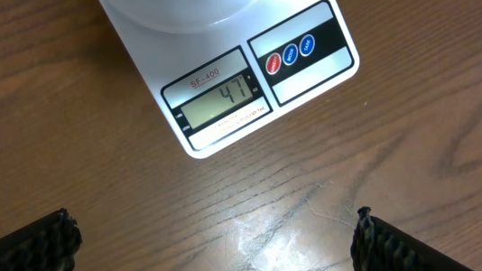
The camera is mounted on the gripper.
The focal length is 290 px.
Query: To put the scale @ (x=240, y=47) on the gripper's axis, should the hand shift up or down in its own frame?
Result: Up.
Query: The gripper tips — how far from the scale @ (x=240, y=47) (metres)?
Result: 0.152 metres.
